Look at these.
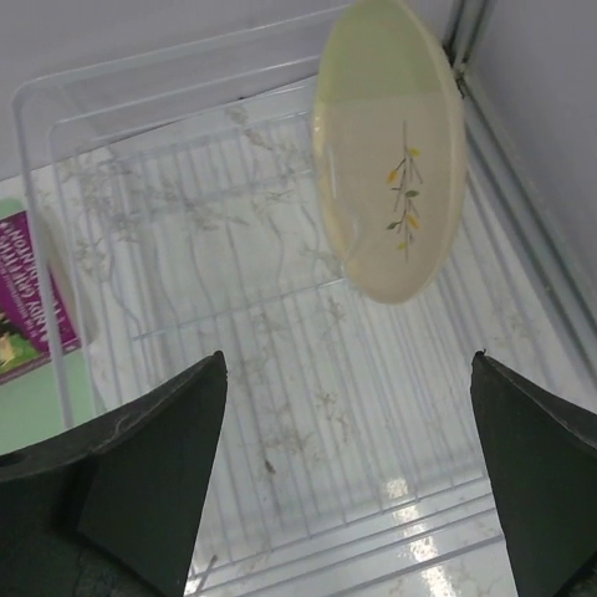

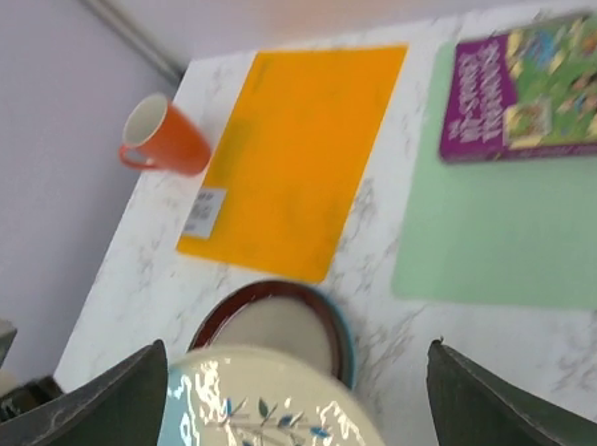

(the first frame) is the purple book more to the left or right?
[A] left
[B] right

A

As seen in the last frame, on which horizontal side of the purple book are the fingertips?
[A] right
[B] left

B

